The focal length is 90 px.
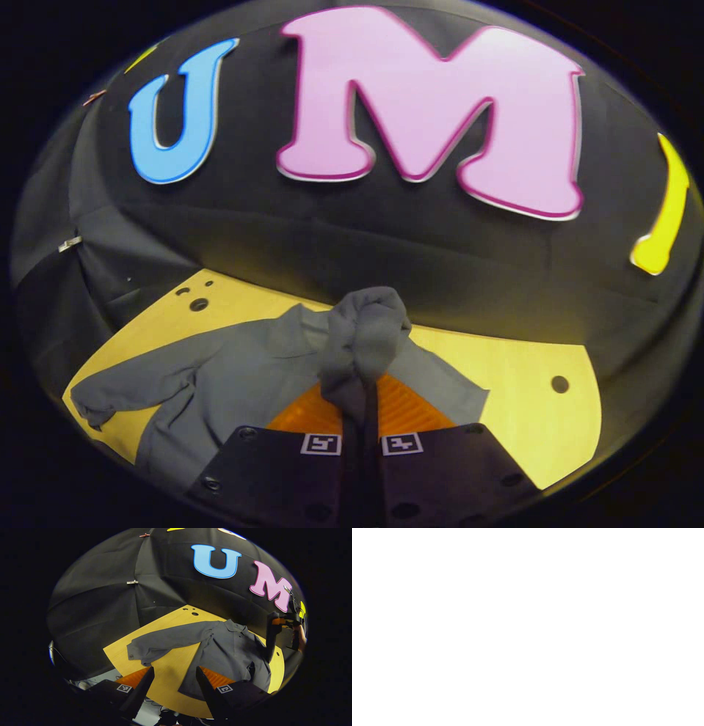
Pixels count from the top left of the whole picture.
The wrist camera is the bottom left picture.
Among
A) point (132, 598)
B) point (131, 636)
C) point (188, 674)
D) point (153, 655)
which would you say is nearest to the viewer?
point (188, 674)

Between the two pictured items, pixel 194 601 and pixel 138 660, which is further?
pixel 194 601

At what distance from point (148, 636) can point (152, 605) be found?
499 mm

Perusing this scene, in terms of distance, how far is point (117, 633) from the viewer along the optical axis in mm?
677

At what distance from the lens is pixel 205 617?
0.625m

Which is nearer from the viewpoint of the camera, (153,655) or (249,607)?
(153,655)

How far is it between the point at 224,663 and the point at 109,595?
85.7 centimetres

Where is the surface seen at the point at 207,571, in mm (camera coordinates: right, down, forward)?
(208, -434, 430)

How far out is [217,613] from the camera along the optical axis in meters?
0.643

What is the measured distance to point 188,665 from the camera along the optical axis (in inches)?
11.13

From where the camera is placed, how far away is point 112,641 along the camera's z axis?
2.181 feet

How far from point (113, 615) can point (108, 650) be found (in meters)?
0.445

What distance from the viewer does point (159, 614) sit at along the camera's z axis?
83.5 centimetres

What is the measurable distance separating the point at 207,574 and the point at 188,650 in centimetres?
54.4

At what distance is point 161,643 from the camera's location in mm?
354

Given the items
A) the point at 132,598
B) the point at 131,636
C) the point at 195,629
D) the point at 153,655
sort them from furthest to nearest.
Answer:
the point at 132,598, the point at 195,629, the point at 131,636, the point at 153,655

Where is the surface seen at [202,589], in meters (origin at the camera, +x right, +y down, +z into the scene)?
(0.192, -0.336, 0.563)

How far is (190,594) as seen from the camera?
2.185 ft

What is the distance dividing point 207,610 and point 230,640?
1.228 ft

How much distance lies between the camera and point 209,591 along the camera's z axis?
54.5 centimetres

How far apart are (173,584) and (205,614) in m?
0.396

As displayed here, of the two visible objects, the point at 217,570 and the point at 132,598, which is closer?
the point at 217,570

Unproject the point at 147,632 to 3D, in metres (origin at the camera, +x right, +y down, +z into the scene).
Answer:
(-0.143, 0.017, 0.421)
